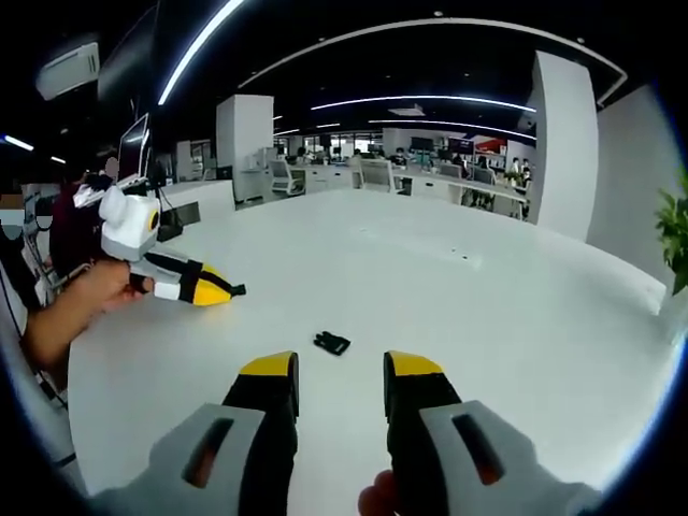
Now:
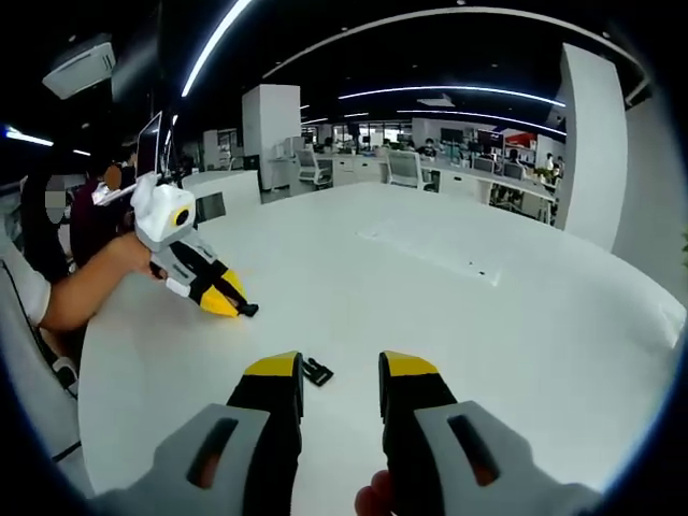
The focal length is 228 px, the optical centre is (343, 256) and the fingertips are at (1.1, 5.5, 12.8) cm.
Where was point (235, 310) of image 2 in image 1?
[228, 293]
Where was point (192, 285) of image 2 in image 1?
[181, 283]
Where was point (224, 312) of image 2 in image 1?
[215, 301]
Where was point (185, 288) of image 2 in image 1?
[175, 287]
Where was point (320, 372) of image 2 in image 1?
[336, 342]
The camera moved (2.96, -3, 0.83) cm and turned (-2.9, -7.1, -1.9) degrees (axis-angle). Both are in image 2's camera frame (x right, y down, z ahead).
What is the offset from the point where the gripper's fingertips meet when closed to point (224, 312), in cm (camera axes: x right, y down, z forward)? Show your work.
In image 1: (215, 301)
Lens distortion: large, but it has little effect on this depth
Corrected for the turn = (215, 301) rotated by (2.9, 7.1, 1.9) degrees = (250, 283)
Disparity in y = 283 - 312 = -29 px
Pixels from centre = 283 - 256 = 27 px
Depth = (focal length × move down - pixels from centre × move ahead) / disparity = (228 × (-3) - 27 × 0.83) / (-29) = (-684 - 22.41) / (-29) = -706.41 / (-29) = 24.4 cm
Right of the camera ≈ -14.5 cm
Down from the camera ≈ 6.8 cm
Offset = (right, down, depth) - fingertips = (-14.5, 6.8, 24.4) - (1.1, 5.5, 12.8) = (-15.6, 1.3, 11.6) cm
Between the fingers? no
